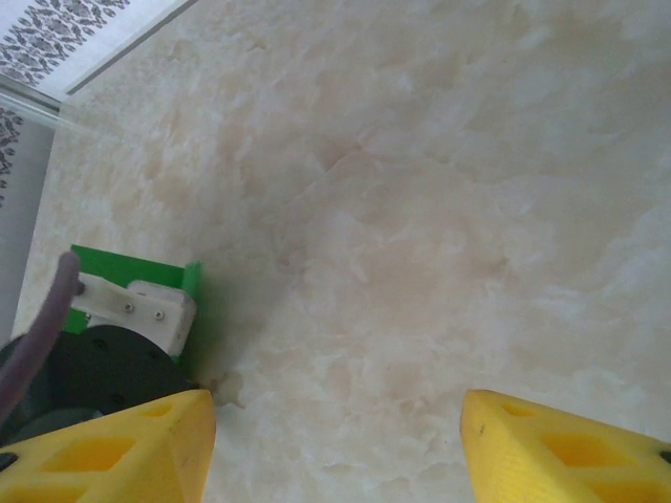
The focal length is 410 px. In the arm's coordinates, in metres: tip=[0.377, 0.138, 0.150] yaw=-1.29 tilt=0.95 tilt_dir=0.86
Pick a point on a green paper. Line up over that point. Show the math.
Green paper: at (142, 270)
Where the gripper would land: (510, 394)
Offset right in the image ≈ -0.244 m
Offset up in the image ≈ 0.089 m
Image right, in the arm's axes = (cos(yaw), sin(yaw)) = (cos(-1.29), sin(-1.29)) = (0.277, -0.961)
Image up, in the arm's axes = (-sin(yaw), cos(yaw)) = (0.961, 0.277)
Move = offset right × image right + offset up × image up = -0.244 × (0.277, -0.961) + 0.089 × (0.961, 0.277) = (0.018, 0.259) m
Target = tip + move = (0.377, 0.138) + (0.018, 0.259) = (0.395, 0.397) m
Distance to move = √(0.018² + 0.259²) = 0.260 m
Lined up to begin with (within 0.02 m)? 0.260 ≥ 0.02, so no
